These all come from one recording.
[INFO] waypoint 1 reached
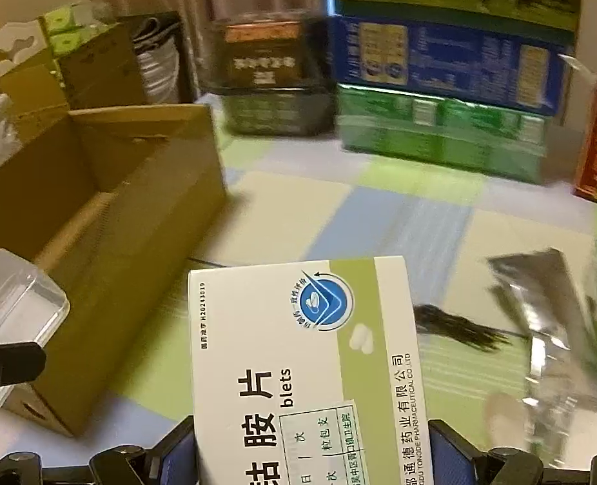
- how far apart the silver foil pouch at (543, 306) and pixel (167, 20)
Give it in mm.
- I get 1628 mm.
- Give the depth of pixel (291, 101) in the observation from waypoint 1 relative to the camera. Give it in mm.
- Roughly 643 mm.
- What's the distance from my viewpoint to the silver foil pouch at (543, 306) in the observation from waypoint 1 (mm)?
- Estimated at 337 mm.
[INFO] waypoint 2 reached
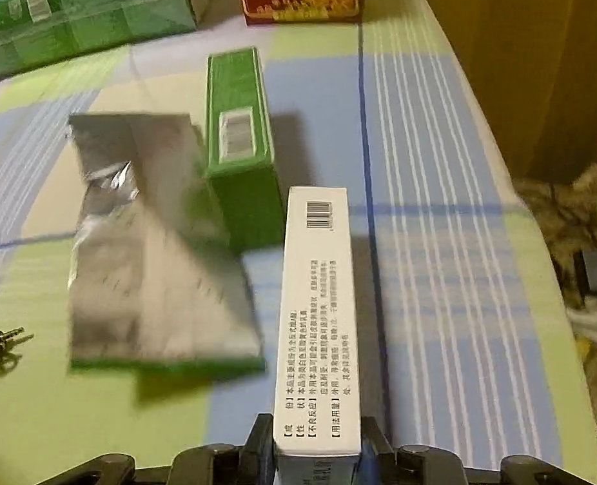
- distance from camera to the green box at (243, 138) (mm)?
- The green box at (243, 138) sits about 218 mm away.
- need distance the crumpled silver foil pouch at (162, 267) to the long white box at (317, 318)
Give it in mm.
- They're about 86 mm apart.
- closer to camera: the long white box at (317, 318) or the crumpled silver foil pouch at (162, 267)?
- Pretty sure it's the long white box.
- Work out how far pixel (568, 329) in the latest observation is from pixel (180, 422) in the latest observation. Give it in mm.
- That's roughly 182 mm.
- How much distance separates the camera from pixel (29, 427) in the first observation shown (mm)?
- Maybe 350 mm.
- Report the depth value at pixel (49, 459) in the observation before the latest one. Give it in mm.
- The depth is 326 mm.
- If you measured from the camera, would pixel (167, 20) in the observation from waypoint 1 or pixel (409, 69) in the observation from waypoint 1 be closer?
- The closer one is pixel (409, 69) in the observation from waypoint 1.
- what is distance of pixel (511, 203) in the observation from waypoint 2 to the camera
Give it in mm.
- The depth is 254 mm.
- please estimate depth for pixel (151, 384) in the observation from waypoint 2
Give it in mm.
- It's roughly 205 mm from the lens.
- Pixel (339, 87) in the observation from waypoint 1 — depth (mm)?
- Around 596 mm.
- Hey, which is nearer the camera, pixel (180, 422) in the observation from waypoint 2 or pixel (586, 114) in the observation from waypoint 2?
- Pixel (180, 422) in the observation from waypoint 2, it seems.
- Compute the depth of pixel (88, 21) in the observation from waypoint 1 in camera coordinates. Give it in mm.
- Estimated at 1341 mm.
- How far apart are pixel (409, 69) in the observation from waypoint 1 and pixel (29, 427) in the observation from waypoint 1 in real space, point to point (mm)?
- About 550 mm apart.
